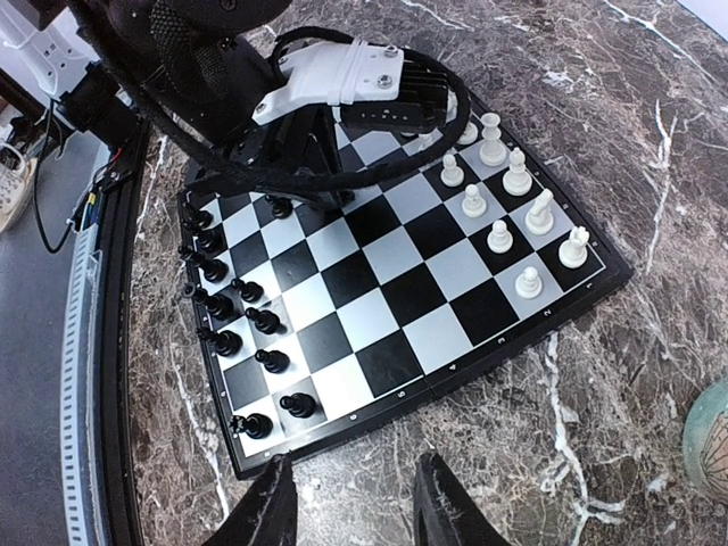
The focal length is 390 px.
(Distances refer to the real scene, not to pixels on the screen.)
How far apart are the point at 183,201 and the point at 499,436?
1.105 feet

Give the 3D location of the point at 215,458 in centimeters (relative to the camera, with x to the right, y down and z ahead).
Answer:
(-10.2, 13.7, 25.5)

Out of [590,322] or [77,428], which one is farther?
[77,428]

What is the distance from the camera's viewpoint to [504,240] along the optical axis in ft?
0.726

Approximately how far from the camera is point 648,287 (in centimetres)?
20.1

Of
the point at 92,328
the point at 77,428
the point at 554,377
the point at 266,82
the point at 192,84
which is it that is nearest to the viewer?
the point at 192,84

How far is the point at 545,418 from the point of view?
19.7cm

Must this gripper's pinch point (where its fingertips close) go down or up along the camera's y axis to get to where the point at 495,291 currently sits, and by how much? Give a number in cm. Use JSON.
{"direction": "up", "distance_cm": 4.1}

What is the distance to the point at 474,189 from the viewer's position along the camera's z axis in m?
0.227

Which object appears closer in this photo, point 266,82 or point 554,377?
point 266,82

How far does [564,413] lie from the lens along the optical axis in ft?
0.636

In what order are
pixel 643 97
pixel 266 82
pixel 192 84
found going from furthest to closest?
pixel 643 97, pixel 266 82, pixel 192 84

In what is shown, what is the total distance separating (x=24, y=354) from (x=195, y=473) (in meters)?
0.363

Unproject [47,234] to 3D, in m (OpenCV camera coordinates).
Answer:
(-0.496, -0.063, 0.496)

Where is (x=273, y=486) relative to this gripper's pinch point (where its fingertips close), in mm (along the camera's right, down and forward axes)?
(-18, -5, -18)

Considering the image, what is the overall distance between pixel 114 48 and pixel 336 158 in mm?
155

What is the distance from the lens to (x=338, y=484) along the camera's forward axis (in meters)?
0.221

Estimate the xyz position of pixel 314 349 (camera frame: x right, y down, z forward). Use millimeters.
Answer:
(-25, 48, 246)

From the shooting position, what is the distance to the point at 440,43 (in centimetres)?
35.1

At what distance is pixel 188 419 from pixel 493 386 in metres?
0.227

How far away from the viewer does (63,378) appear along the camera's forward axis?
0.348m

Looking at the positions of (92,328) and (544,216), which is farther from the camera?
(92,328)

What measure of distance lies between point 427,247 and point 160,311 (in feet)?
0.805

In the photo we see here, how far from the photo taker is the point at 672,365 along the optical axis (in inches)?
6.99

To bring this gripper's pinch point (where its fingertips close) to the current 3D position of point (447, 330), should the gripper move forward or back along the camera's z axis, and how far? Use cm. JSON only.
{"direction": "forward", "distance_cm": 12.9}

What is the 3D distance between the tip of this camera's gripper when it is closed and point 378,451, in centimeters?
14.1

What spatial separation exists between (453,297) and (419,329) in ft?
0.092
